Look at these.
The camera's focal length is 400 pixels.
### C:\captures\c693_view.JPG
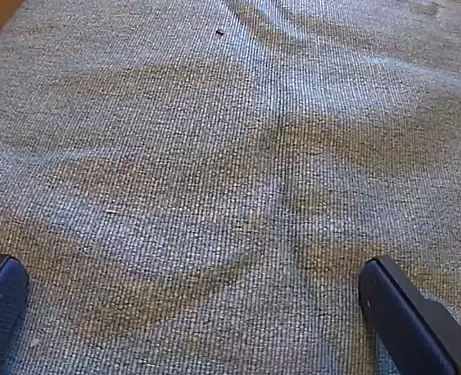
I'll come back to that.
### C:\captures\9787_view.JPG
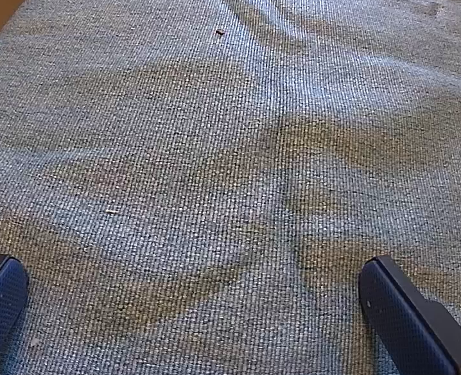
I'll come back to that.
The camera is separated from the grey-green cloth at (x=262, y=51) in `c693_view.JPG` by 16 centimetres.
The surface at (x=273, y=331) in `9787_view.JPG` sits 11 centimetres from the camera.
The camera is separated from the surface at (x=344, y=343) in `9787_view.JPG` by 11 centimetres.
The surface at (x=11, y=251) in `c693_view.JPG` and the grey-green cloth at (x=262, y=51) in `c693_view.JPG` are 13 centimetres apart.
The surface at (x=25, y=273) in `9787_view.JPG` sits 10 centimetres from the camera.
